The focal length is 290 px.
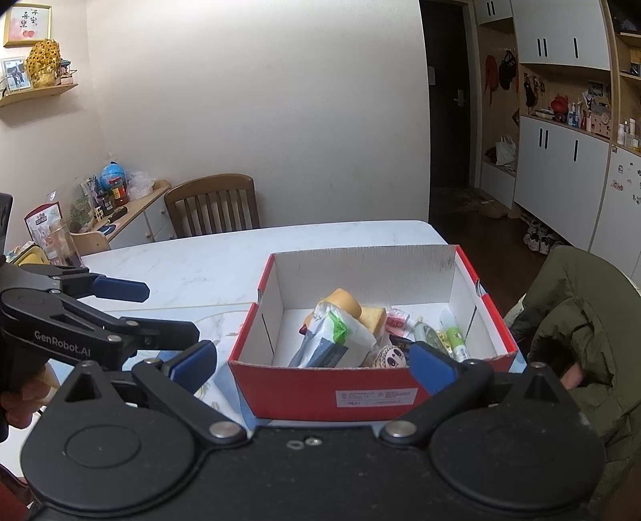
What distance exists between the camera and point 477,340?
317mm

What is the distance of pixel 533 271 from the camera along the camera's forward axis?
1638 mm

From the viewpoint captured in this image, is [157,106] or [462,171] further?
[462,171]

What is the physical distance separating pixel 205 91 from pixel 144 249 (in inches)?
31.90

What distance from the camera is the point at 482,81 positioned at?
215.7cm

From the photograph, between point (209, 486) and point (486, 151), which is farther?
point (486, 151)

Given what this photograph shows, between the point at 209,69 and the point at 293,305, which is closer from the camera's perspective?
the point at 293,305

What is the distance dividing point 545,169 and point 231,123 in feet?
7.093

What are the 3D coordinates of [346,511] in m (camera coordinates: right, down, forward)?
(0.005, 0.037, 0.036)

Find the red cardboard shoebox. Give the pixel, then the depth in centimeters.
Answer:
(361, 395), 26.7 centimeters

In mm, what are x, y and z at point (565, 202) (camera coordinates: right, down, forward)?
(1768, -501, 1493)

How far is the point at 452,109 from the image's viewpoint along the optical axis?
247.0 centimetres

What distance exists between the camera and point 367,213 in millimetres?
1444

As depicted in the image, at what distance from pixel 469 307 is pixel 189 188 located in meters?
1.276

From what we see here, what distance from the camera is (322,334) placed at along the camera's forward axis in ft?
0.933

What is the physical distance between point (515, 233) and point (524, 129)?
893 millimetres

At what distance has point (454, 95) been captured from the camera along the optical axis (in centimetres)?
239.1

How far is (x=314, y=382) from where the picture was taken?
0.259 metres

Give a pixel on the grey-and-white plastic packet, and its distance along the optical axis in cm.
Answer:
[321, 351], 27.8 cm

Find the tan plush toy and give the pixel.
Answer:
[347, 303]
